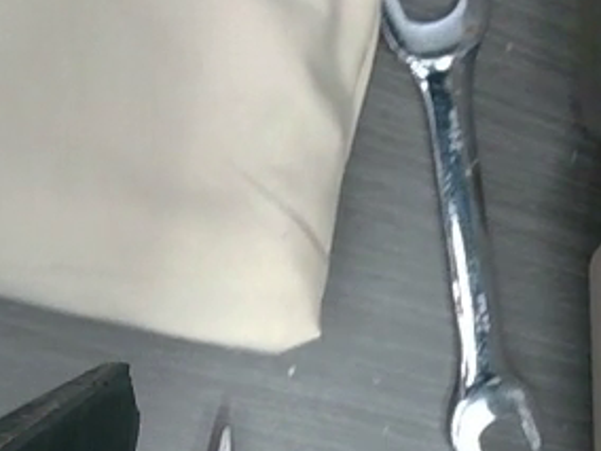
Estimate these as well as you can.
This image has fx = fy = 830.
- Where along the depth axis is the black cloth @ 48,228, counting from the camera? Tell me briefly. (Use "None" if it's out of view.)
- None
